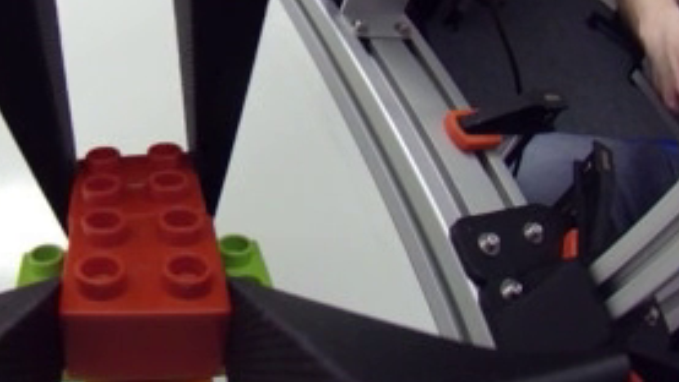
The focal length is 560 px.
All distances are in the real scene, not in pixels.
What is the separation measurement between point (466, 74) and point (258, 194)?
165.4 centimetres

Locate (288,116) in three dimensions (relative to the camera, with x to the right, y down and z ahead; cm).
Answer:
(-3.4, -5.0, 37.0)

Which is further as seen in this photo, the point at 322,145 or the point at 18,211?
the point at 322,145

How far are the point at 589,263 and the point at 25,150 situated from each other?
0.822ft

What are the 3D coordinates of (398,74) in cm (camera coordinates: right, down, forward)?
(4.3, -7.7, 37.6)

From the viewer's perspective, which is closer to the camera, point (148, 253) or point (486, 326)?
point (148, 253)

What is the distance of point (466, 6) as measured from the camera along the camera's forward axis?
2.022 metres

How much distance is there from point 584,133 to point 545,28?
66.2cm

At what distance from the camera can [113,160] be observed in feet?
0.448

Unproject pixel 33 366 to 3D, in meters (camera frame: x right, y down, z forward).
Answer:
(-0.044, 0.028, 0.073)

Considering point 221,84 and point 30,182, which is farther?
point 30,182

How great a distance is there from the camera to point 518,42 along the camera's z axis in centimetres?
215.2

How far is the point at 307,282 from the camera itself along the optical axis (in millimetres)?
301

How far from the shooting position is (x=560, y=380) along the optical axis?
0.049m

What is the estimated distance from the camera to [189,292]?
0.336 feet

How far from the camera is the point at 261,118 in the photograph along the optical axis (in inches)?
14.16

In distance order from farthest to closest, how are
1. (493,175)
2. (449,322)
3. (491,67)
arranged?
(491,67) > (493,175) > (449,322)

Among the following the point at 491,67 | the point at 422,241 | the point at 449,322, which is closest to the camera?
the point at 449,322

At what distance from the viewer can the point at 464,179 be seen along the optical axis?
13.23 inches

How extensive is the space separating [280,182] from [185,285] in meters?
0.234

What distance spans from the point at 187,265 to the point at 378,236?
0.236m

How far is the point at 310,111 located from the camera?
0.382 metres

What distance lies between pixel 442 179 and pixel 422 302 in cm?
7.1
